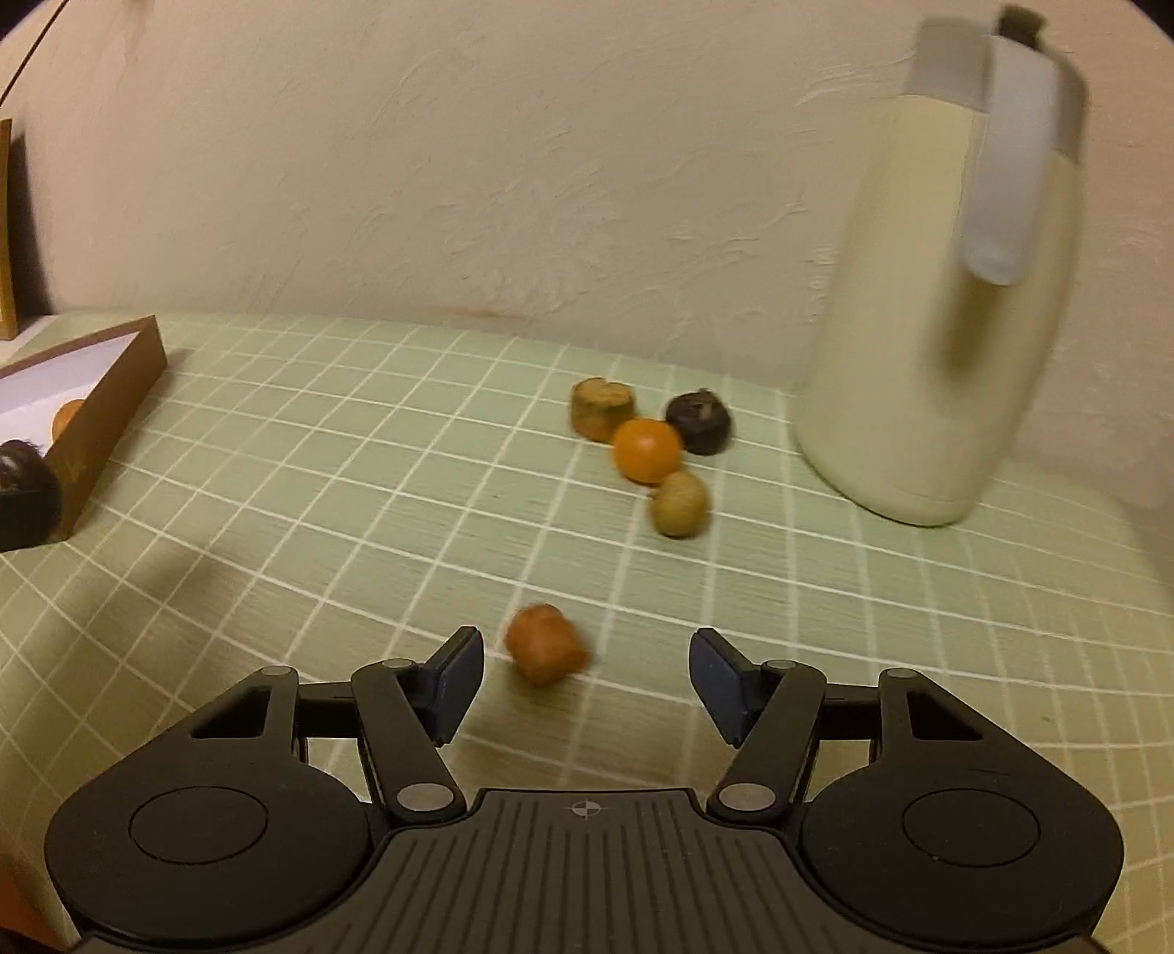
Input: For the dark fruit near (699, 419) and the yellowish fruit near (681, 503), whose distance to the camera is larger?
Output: dark fruit
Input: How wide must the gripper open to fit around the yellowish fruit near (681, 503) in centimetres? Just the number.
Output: 2.7
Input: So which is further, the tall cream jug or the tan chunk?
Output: tan chunk
